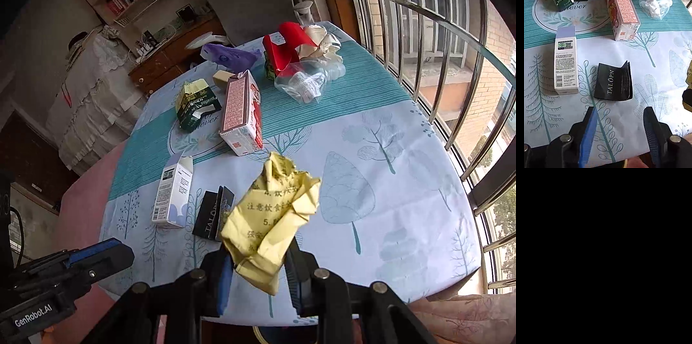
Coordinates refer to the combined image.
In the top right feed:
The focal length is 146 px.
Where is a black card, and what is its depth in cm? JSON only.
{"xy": [614, 83], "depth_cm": 23.7}
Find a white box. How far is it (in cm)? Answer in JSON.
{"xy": [566, 61], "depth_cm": 20.5}
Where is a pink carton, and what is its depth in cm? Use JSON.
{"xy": [622, 9], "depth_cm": 25.1}
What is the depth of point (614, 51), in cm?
27.2
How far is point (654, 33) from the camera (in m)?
0.315
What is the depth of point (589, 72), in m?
0.246
